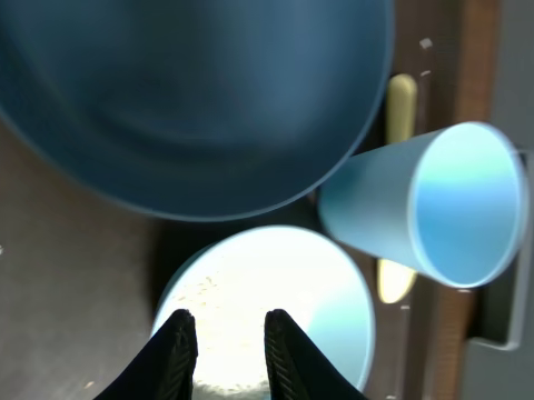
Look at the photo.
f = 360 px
How far in the gripper's pointing direction does the light blue cup at pixel (x=425, y=198) lie beyond the fingertips?
A) 114 millimeters
B) 53 millimeters
C) 78 millimeters
D) 166 millimeters
A
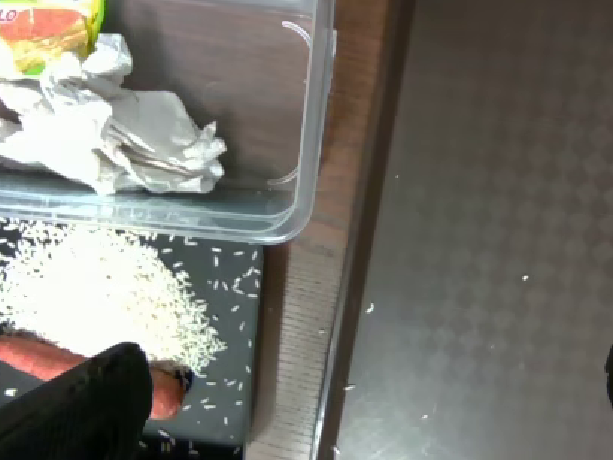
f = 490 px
How far in the gripper's pointing direction does the sausage at pixel (x=24, y=353) lie beyond the fingertips?
A) 339 millimeters
B) 162 millimeters
B
